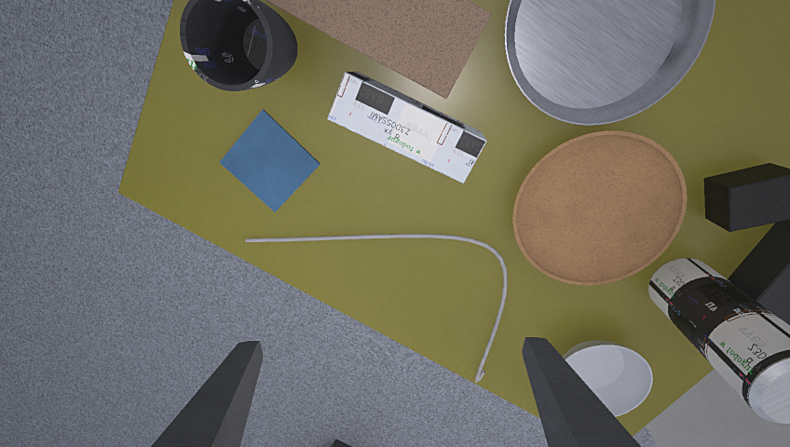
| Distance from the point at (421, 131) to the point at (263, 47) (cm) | 15 centimeters |
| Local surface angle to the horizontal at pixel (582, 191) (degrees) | 0 degrees |
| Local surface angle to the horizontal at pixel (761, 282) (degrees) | 90 degrees |
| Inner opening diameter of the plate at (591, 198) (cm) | 13 centimeters |
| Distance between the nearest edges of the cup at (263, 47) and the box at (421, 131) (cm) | 4 centimeters |
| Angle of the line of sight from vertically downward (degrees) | 22 degrees |
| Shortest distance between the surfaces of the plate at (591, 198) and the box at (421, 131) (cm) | 5 centimeters |
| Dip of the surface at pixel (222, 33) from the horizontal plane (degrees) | 83 degrees |
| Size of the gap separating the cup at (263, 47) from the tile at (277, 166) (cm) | 3 centimeters |
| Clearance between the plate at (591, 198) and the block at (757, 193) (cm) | 2 centimeters |
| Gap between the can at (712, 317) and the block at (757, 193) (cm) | 4 centimeters |
